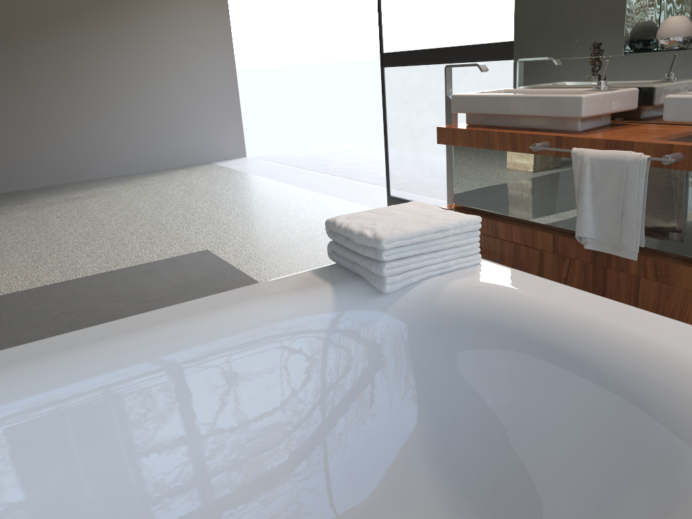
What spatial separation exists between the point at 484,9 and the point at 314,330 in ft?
16.1

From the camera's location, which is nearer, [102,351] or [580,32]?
[102,351]

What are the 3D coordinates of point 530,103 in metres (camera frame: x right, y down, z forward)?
(0.76, -0.62, 2.48)

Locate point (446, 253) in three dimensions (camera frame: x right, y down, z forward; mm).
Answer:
(253, -1, 1510)

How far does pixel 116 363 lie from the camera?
48.5 inches

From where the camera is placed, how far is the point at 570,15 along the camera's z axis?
2.67 metres

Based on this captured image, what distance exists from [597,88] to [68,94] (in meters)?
5.71

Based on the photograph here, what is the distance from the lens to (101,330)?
1330 mm

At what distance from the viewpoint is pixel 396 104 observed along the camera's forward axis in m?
6.71

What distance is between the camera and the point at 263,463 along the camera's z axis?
133cm

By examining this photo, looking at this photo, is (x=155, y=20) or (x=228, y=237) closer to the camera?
(x=228, y=237)

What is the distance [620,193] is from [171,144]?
5927 mm

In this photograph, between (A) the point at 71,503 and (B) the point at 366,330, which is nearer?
(A) the point at 71,503

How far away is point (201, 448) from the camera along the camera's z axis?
50.4 inches

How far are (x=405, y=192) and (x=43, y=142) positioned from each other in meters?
5.14

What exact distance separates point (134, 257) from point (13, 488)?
2.65 m

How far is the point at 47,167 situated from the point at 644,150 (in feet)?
20.0

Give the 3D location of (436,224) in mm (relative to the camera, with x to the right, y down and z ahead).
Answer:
(226, -73, 1491)

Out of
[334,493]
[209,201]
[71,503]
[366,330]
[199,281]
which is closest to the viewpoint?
[71,503]

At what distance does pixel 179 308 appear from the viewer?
142 cm

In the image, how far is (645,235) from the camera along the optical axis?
7.08 ft

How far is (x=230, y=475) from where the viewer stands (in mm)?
1293

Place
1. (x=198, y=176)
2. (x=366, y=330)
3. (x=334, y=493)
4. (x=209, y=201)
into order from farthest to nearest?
(x=198, y=176) > (x=209, y=201) > (x=366, y=330) > (x=334, y=493)
